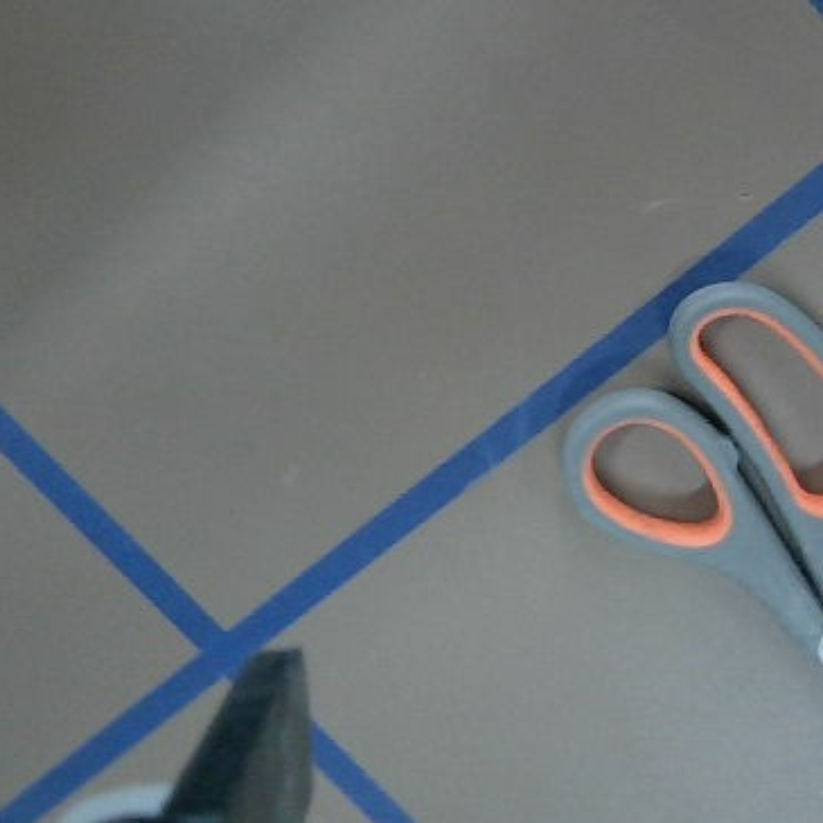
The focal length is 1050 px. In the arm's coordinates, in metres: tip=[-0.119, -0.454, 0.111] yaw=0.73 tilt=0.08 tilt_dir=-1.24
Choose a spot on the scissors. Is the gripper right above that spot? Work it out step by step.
Scissors: pixel (785, 535)
Spot straight below the gripper: (604, 439)
Gap right in the image ≈ 0.048 m
Gap up in the image ≈ -0.029 m
Image right, in the arm's axes = (cos(yaw), sin(yaw)) = (cos(0.73), sin(0.73)) = (0.745, 0.667)
Image up, in the arm's axes = (-sin(yaw), cos(yaw)) = (-0.667, 0.745)
Move = gap right × image right + gap up × image up = 0.048 × (0.745, 0.667) + (-0.029) × (-0.667, 0.745) = (0.055, 0.010) m
Goal = tip + move = (-0.119, -0.454) + (0.055, 0.010) = (-0.064, -0.444) m
Length of the move = √(0.055² + 0.010²) = 0.056 m
Lined up (within 0.02 m)? 0.056 ≥ 0.02, so no
